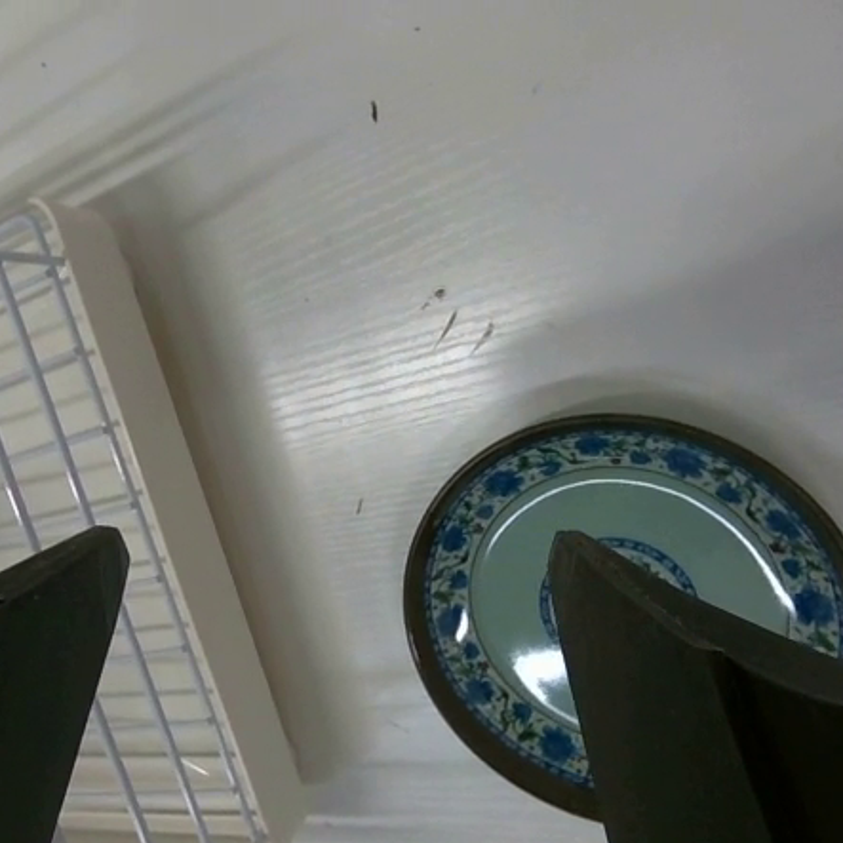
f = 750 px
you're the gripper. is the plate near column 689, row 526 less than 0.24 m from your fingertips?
Yes.

